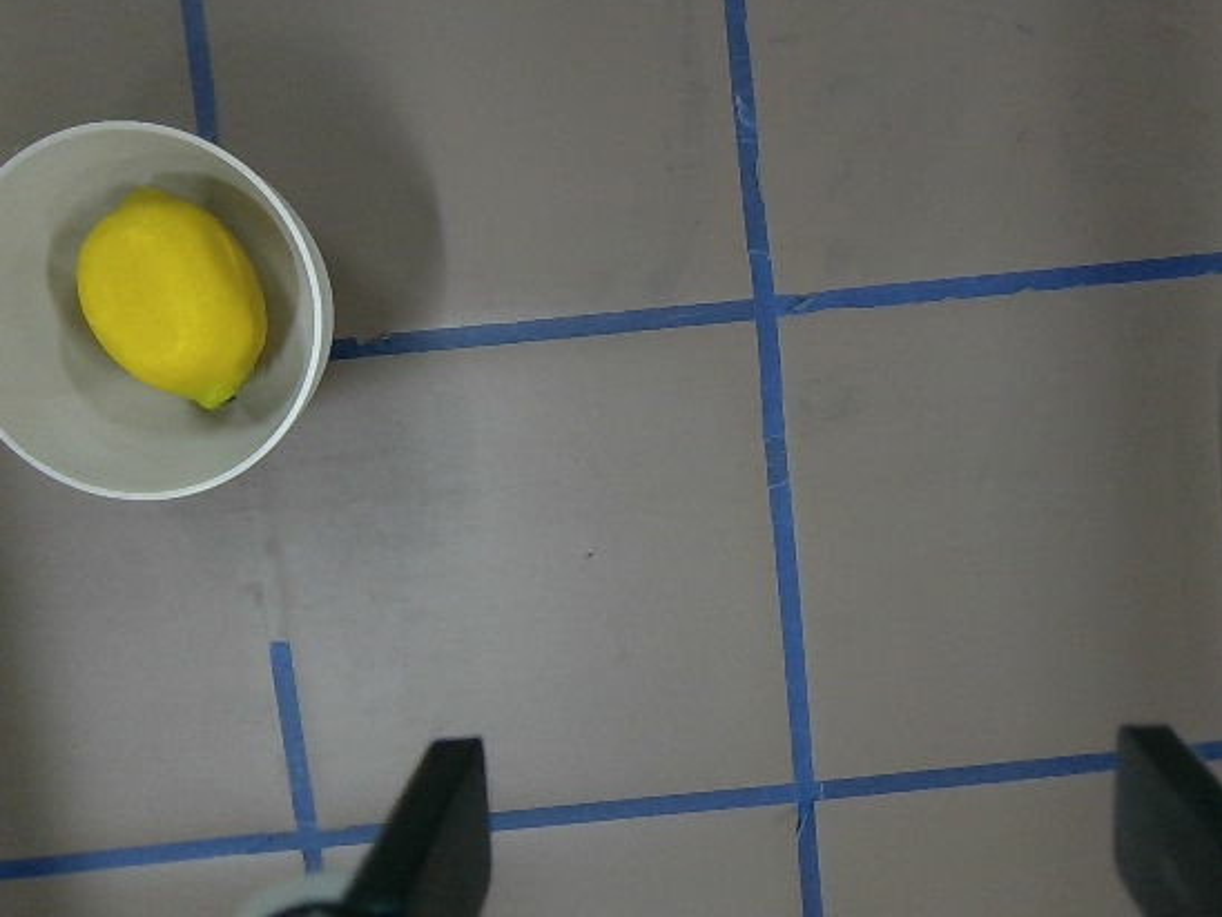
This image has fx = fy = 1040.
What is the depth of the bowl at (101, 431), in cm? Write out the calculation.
Physical size ≈ 14.9 cm
Edges: (166, 128), (166, 498)
Size in pixels = 498 − 128 = 370 px
Distance from the camera = focal length × physical size ÷ size in pixels = 1040 × 14.9 ÷ 370 = 41.9 cm
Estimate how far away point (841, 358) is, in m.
0.49
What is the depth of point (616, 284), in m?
0.48
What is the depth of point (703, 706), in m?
0.51
